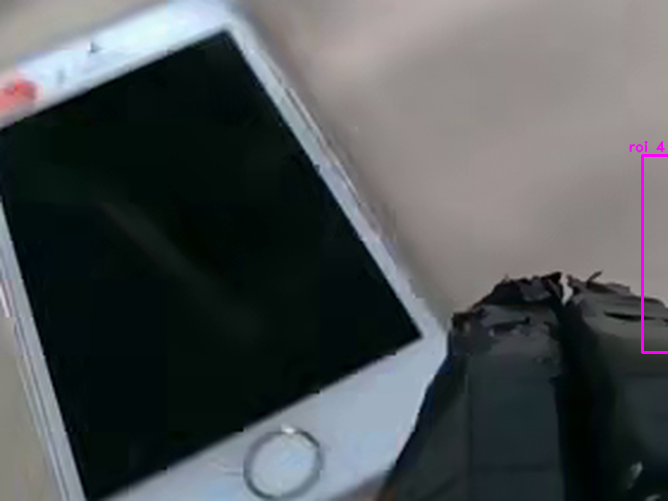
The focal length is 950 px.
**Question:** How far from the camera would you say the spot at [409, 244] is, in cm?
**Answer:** Approx. 16.0 centimetres

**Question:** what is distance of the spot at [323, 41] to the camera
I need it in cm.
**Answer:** Approx. 19.4 centimetres

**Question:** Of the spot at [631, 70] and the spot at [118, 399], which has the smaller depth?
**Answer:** The spot at [118, 399]

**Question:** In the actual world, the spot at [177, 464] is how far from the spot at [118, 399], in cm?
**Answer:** Approx. 1.5 centimetres

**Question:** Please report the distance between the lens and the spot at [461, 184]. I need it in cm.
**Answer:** Approx. 16.5 centimetres

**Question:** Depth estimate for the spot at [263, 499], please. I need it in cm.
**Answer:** Approx. 13.6 centimetres

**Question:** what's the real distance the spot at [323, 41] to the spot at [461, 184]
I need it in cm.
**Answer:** Approx. 4.9 centimetres

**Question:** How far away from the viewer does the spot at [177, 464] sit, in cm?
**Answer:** Approx. 14.1 centimetres

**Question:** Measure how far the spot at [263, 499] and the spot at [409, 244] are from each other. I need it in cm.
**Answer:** Approx. 4.9 centimetres

